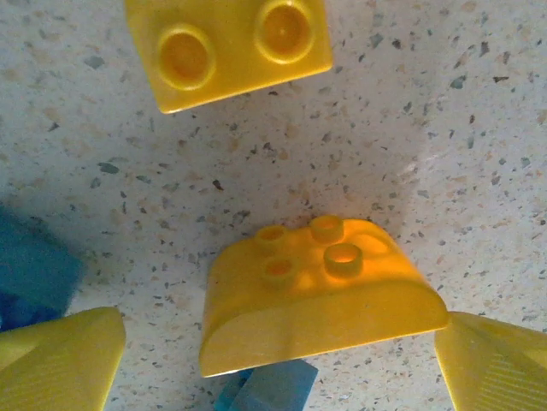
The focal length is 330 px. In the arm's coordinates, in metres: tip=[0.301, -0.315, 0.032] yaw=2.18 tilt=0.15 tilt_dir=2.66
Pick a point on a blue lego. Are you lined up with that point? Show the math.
Blue lego: pixel (30, 274)
Where the gripper would land: (277, 327)
Offset right in the image ~ -0.061 m
Offset up in the image ~ 0.021 m
Image right, in the arm's axes = (cos(yaw), sin(yaw)) = (cos(2.18), sin(2.18)) = (-0.572, 0.820)
Image up, in the arm's axes = (-sin(yaw), cos(yaw)) = (-0.820, -0.572)
Move = offset right * image right + offset up * image up = -0.061 * (-0.572, 0.820) + 0.021 * (-0.820, -0.572) = (0.018, -0.062) m
Goal = tip + move = (0.301, -0.315) + (0.018, -0.062) = (0.319, -0.377) m
Length of the move = sqrt(0.018**2 + (-0.062)**2) = 0.065 m
Lined up (within 0.02 m)? 0.065 >= 0.02, so no
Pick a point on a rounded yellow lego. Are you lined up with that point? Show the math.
Rounded yellow lego: pixel (316, 300)
Where the gripper would land: (277, 327)
Offset right in the image ~ 0.007 m
Offset up in the image ~ 0.019 m
Image right, in the arm's axes = (cos(yaw), sin(yaw)) = (cos(2.18), sin(2.18)) = (-0.572, 0.820)
Image up, in the arm's axes = (-sin(yaw), cos(yaw)) = (-0.820, -0.572)
Move = offset right * image right + offset up * image up = 0.007 * (-0.572, 0.820) + 0.019 * (-0.820, -0.572) = (-0.020, -0.005) m
Goal = tip + move = (0.301, -0.315) + (-0.020, -0.005) = (0.281, -0.320) m
Length of the move = sqrt((-0.020)**2 + (-0.005)**2) = 0.021 m
Lined up (within 0.02 m)? 0.021 >= 0.02, so no
